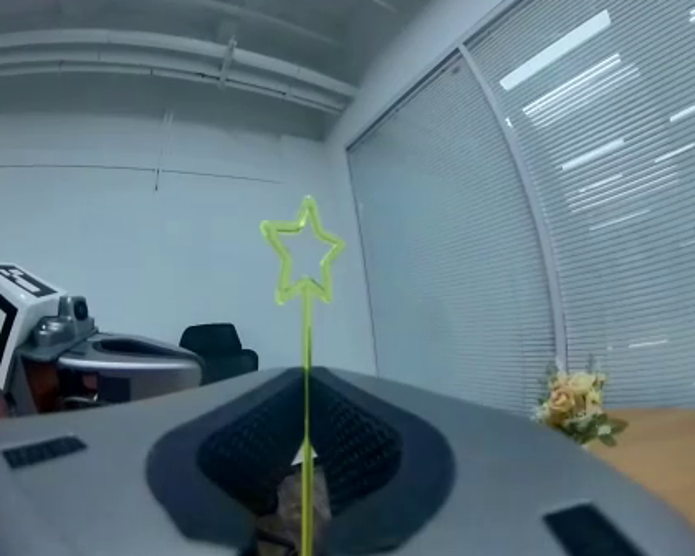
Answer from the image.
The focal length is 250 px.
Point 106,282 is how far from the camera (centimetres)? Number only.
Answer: 103.0
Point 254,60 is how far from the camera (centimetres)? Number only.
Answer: 112.9
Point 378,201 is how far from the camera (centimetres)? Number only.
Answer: 160.2
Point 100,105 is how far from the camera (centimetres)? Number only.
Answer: 99.3
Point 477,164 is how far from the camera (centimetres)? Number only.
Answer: 106.3
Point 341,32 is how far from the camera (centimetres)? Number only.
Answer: 164.2
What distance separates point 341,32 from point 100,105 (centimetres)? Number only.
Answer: 215.6
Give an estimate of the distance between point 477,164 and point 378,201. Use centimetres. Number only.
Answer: 68.1
